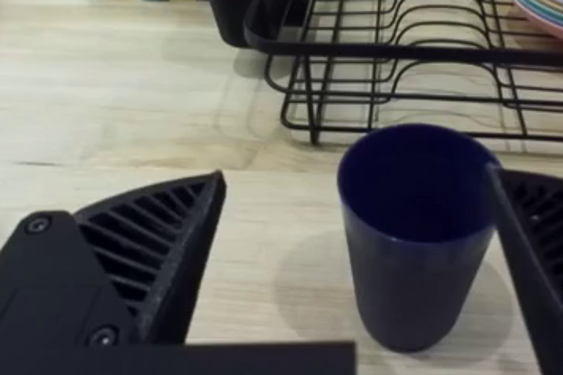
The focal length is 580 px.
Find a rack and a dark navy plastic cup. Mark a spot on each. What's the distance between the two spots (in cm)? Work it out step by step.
Rack: at (400, 32), depth ≈ 54.6 cm
Dark navy plastic cup: at (419, 223), depth ≈ 32.3 cm
Offset in the image plane ≈ 14.3 cm
Depth offset = 54.6 - 32.3 = 22.3 cm
Total distance = √(offset in the image plane² + depth offset²) = √(14.3² + 22.3²) = 26.5 cm
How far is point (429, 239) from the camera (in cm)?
32.7
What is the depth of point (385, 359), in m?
0.30
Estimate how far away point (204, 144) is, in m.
0.43
